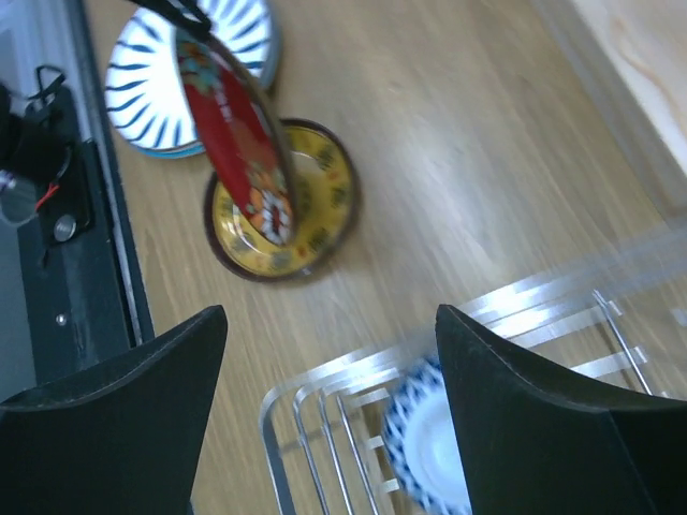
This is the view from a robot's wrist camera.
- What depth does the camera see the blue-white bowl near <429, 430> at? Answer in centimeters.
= 24.0
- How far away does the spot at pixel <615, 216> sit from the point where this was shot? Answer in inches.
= 11.8
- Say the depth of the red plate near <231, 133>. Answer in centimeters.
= 29.6
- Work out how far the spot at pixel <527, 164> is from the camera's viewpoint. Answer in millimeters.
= 326
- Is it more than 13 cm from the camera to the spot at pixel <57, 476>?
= No
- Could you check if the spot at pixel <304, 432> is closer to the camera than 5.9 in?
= No
